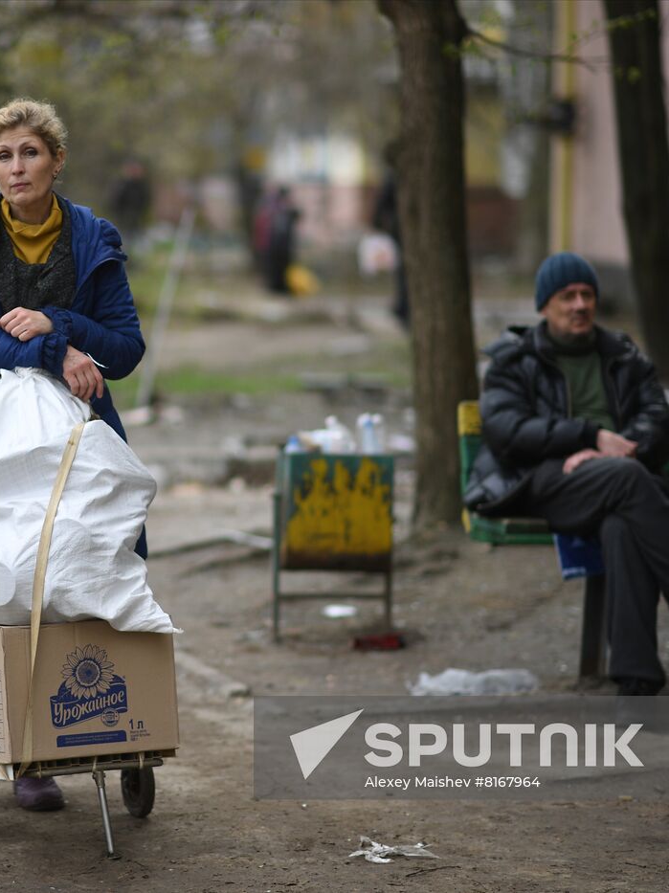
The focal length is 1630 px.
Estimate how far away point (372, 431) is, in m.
7.129
